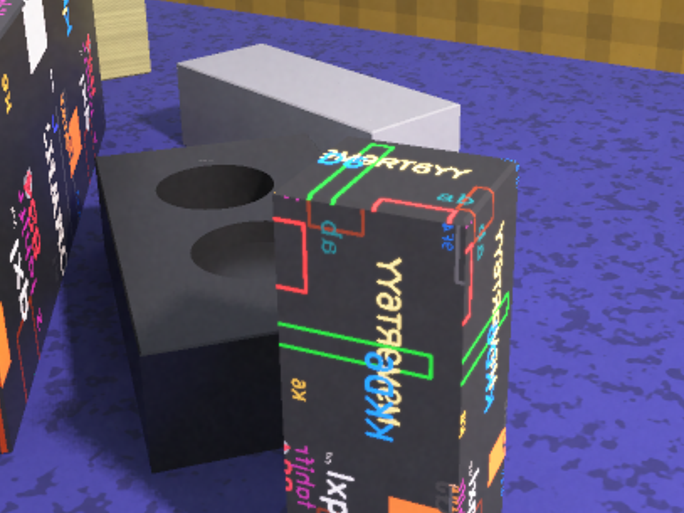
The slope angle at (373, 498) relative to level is 90 degrees.
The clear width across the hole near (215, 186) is 0.036m.
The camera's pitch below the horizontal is 26 degrees.
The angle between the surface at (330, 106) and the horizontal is 1 degree.
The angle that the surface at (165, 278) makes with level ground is 0 degrees.
